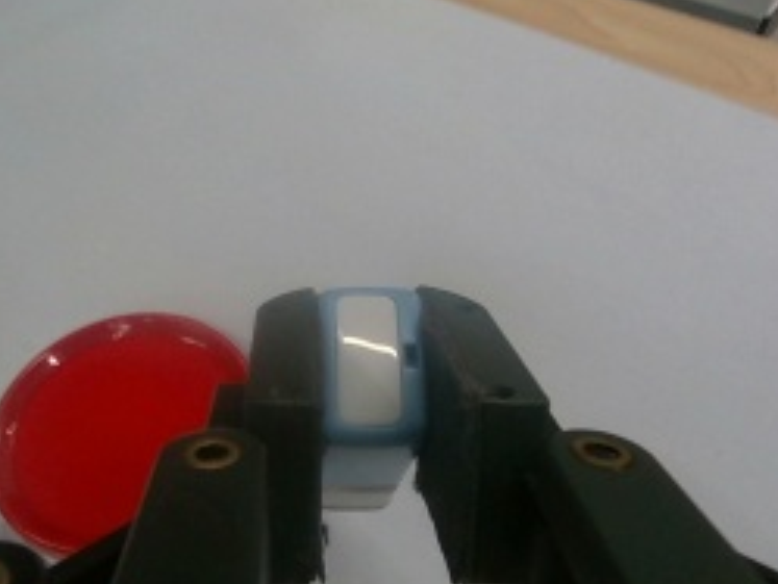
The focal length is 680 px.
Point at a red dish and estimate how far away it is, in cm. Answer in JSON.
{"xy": [110, 395], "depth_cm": 19.3}
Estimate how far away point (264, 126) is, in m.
0.29
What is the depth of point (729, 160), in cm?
25.9
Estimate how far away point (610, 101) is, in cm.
28.8
